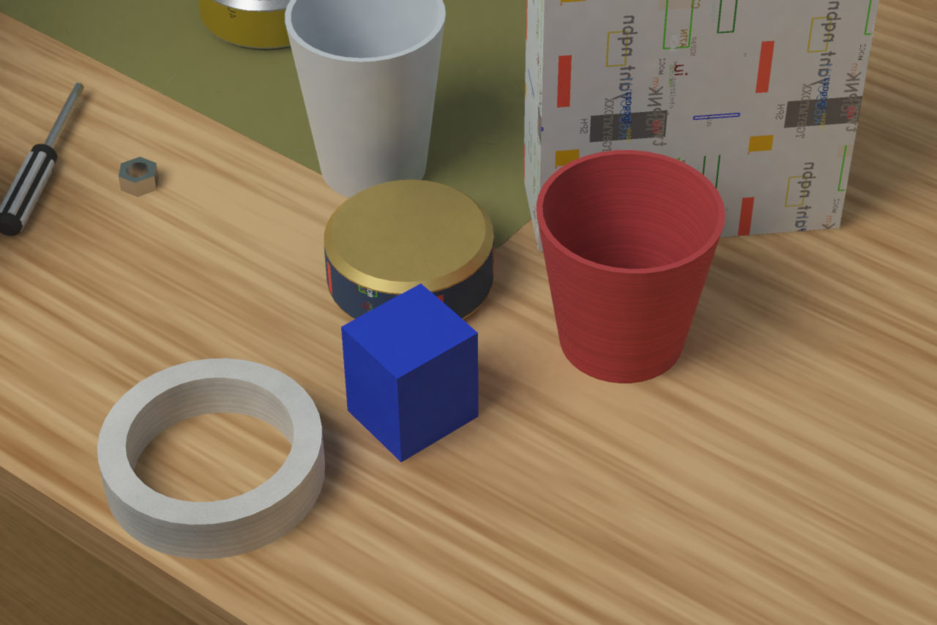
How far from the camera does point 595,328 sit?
871 mm

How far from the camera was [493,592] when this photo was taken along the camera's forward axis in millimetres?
810

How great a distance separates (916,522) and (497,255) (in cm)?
25.9

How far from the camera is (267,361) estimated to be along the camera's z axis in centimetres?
91.3

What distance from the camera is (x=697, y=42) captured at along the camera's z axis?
0.885 metres

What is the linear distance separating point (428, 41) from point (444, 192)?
7.7 cm

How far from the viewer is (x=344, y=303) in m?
0.925

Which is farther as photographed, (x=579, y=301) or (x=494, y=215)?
(x=494, y=215)

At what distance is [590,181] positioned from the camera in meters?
0.897

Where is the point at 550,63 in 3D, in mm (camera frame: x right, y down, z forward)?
(39, -118, 884)

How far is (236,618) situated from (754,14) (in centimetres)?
36.7

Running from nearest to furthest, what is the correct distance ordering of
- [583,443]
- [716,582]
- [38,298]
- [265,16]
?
[716,582], [583,443], [38,298], [265,16]

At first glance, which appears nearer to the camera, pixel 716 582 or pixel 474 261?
pixel 716 582

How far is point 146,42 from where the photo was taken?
1103mm

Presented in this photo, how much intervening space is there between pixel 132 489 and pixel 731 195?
342mm

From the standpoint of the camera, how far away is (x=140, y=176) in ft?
3.328

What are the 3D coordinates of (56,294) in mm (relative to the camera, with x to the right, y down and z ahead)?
(-210, -9, 948)
